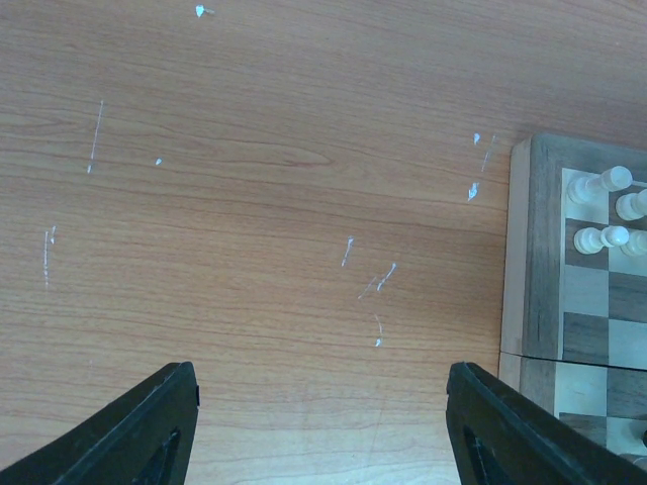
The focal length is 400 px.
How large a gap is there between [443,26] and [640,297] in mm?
225

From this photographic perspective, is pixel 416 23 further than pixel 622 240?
Yes

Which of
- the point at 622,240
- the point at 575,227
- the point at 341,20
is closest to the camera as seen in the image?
the point at 622,240

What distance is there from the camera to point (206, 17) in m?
0.261

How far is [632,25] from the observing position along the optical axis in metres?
0.307

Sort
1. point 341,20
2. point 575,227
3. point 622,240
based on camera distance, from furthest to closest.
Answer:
point 341,20
point 575,227
point 622,240

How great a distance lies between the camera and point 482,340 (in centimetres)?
25.6

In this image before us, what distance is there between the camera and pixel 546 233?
0.801ft

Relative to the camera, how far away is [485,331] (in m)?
0.257

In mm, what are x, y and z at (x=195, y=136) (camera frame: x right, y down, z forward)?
(-78, -68, 249)

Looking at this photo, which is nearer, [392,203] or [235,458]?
[235,458]

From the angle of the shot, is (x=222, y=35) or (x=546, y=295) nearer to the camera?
(x=546, y=295)

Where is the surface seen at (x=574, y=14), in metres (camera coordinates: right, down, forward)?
(0.196, -0.177, 0.301)

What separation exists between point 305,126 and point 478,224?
5.24 inches

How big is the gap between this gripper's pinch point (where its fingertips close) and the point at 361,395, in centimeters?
15.8

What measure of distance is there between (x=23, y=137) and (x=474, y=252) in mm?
291

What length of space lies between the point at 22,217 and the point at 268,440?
7.61 inches

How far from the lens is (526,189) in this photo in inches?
9.99

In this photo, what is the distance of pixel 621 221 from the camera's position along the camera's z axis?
25.3 cm

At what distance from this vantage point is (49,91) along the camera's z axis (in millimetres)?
240

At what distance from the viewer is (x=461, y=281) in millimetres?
259

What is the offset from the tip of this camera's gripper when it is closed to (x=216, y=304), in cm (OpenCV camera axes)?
(-6.2, 0.2, 14.1)

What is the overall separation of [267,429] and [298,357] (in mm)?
45

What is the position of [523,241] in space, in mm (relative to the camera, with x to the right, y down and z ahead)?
(128, -2, 248)

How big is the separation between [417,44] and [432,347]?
209 millimetres

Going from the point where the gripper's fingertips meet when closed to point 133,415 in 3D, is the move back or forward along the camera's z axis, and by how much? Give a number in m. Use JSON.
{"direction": "back", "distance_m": 0.029}

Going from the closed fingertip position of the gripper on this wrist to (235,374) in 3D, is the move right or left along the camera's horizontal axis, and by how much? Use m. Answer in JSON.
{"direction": "left", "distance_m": 0.051}
